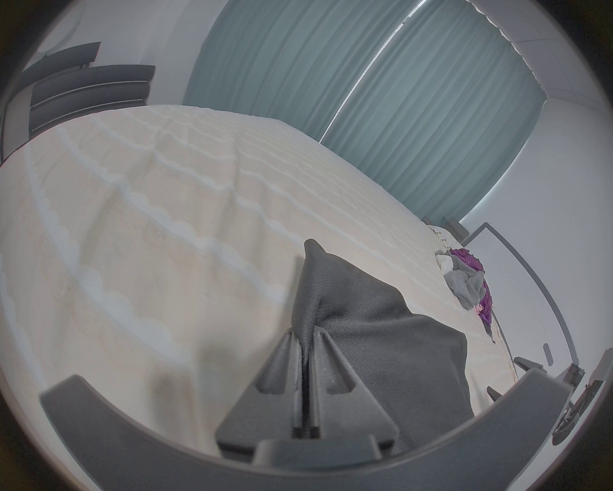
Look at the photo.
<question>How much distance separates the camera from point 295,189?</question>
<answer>~280 millimetres</answer>
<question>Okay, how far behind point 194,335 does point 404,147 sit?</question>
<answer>~1116 millimetres</answer>
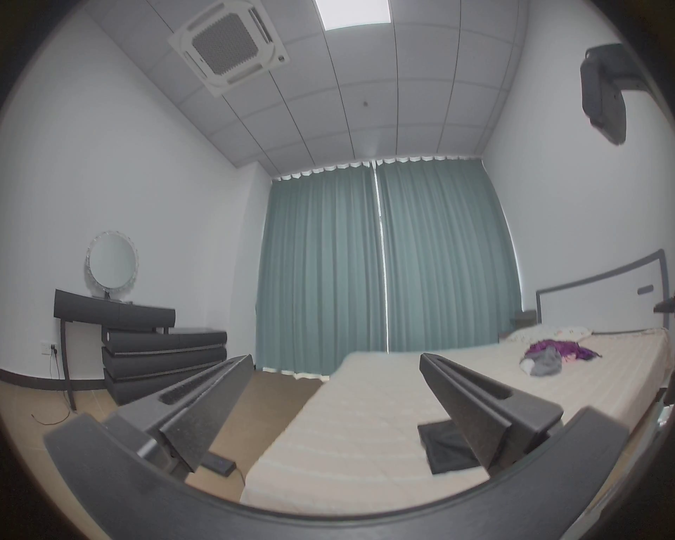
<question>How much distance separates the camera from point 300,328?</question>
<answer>~2105 millimetres</answer>
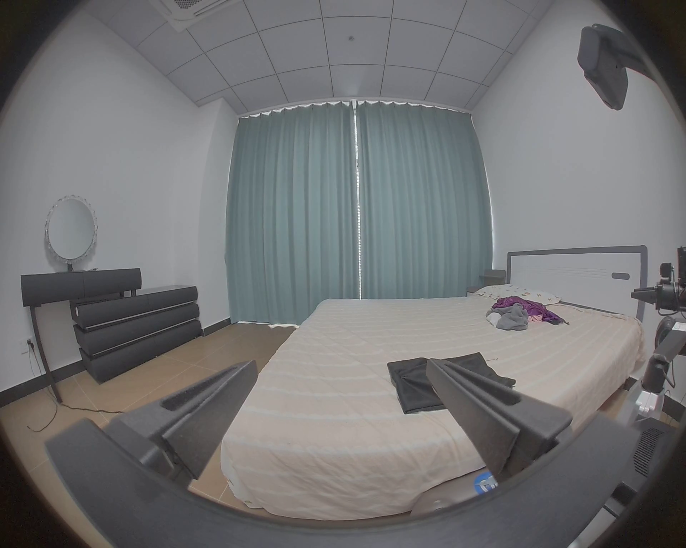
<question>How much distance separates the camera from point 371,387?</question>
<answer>~435 millimetres</answer>
